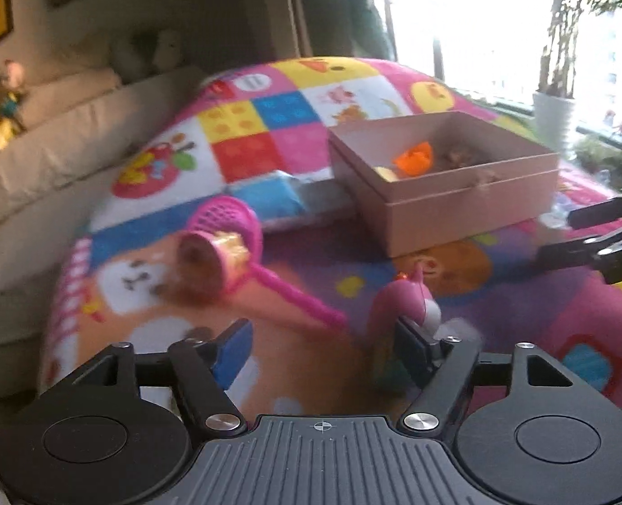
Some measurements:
How much distance separates the camera from the spot at <552, 135>?
The spot at <552, 135> sits 139.6 centimetres from the camera.

How much distance separates the camera from the spot at <482, 41>?
The spot at <482, 41> sits 199.8 centimetres from the camera.

How much distance separates the camera from the spot at <502, 312>?
The spot at <502, 312> sits 20.5 centimetres from the camera.

How much distance separates the camera from the spot at <371, 90>?
The spot at <371, 90> sits 61.3 centimetres from the camera.

How much distance separates the camera from the spot at <471, 272>?
The spot at <471, 272> sits 24.5 centimetres from the camera.

How much distance separates the camera from the spot at <317, 395>?
The spot at <317, 395> sits 18.0 centimetres from the camera.

